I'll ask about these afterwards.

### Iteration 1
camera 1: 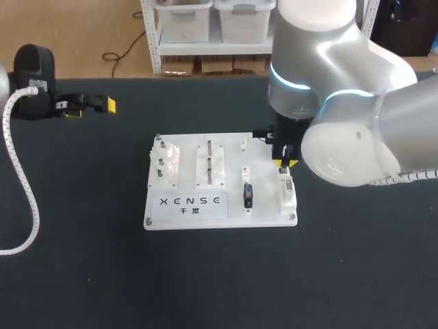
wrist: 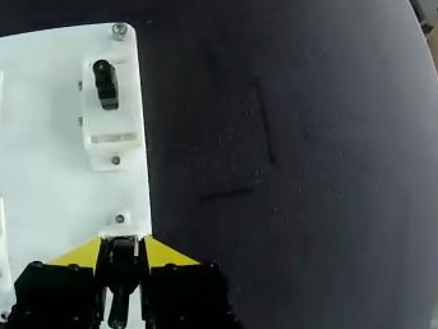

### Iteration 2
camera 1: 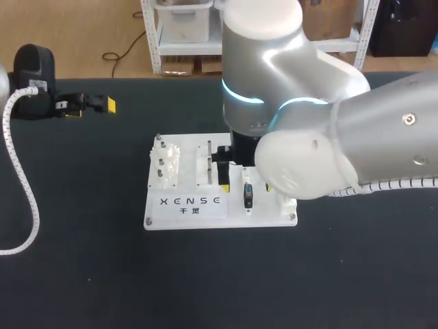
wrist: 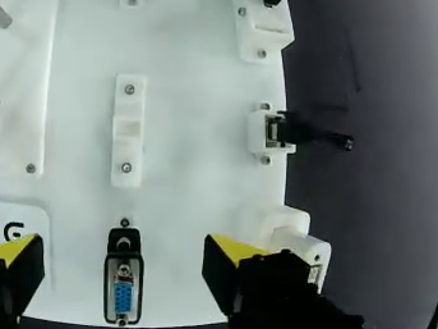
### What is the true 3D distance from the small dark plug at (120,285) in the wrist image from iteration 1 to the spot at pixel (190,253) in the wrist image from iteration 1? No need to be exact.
75 mm

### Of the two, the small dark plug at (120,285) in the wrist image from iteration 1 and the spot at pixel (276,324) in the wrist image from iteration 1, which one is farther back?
The spot at pixel (276,324) in the wrist image from iteration 1

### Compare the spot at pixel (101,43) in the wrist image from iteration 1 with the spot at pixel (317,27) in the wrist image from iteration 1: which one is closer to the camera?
The spot at pixel (101,43) in the wrist image from iteration 1

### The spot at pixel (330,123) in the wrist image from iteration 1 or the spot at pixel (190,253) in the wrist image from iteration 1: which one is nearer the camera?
The spot at pixel (190,253) in the wrist image from iteration 1

